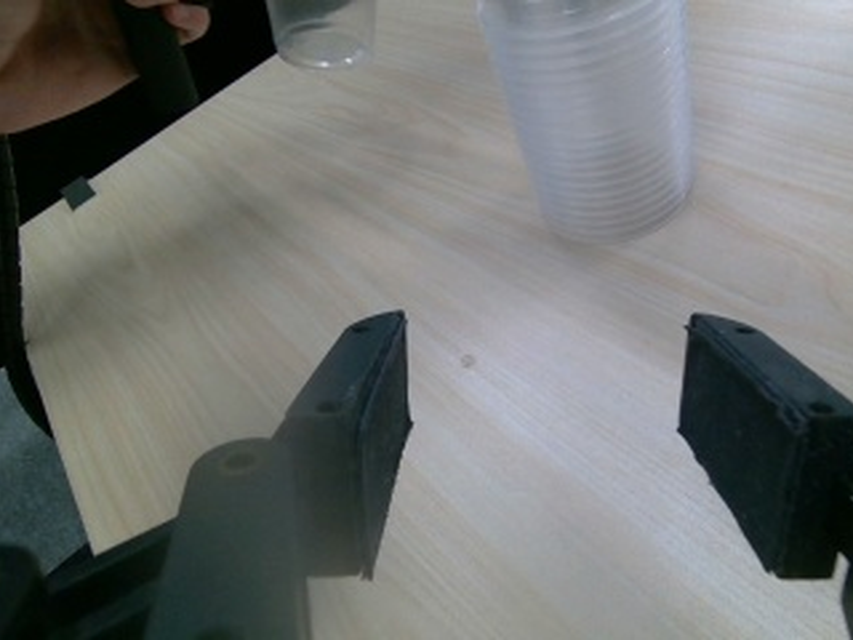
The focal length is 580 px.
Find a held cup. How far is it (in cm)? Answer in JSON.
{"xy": [321, 30], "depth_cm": 27.0}
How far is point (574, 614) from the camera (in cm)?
15.9
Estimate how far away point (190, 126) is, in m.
0.467
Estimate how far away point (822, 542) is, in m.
0.075
